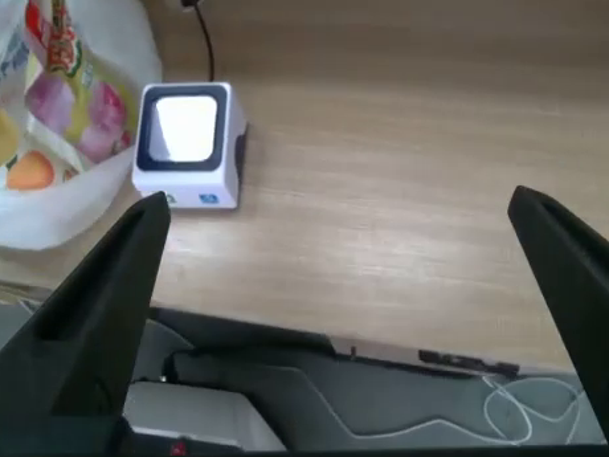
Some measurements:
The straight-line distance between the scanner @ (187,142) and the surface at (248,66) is 144 mm.
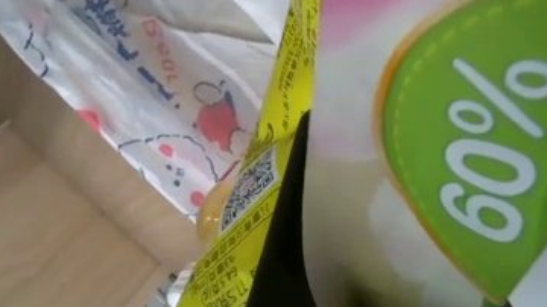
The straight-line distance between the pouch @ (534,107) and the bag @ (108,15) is 349 mm.
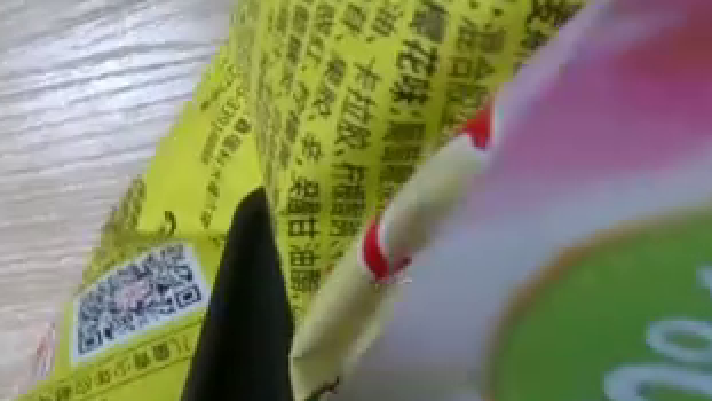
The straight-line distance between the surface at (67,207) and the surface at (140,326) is 90 mm.
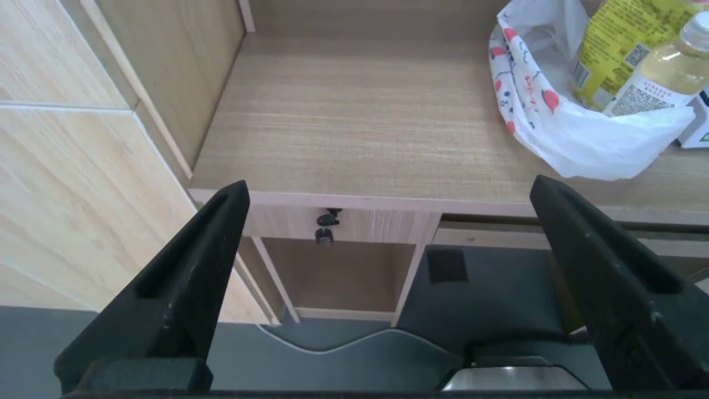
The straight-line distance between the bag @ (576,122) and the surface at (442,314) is 763 mm.
